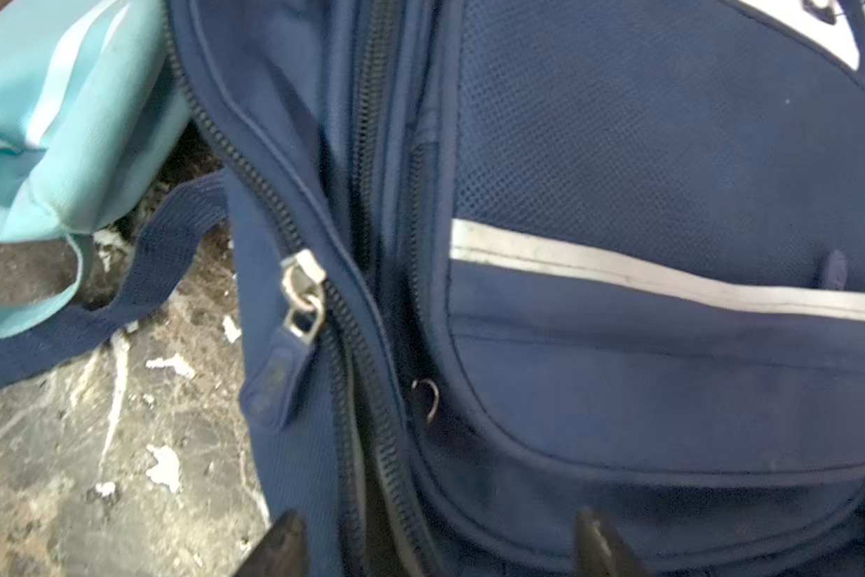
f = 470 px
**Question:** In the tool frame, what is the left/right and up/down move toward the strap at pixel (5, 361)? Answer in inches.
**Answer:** Left 6.9 inches / down 1.6 inches

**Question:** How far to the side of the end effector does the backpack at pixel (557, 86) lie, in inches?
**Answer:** Right 1.4 inches

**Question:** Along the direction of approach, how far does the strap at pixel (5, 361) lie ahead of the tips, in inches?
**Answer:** 3.2 inches

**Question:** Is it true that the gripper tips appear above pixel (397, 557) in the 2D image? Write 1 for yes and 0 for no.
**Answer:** 1

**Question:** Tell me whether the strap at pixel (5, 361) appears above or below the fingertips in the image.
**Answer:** Above

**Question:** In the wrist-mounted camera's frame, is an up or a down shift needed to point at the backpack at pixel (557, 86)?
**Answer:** Up

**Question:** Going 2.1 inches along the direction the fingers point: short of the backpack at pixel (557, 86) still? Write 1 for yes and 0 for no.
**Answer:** 1

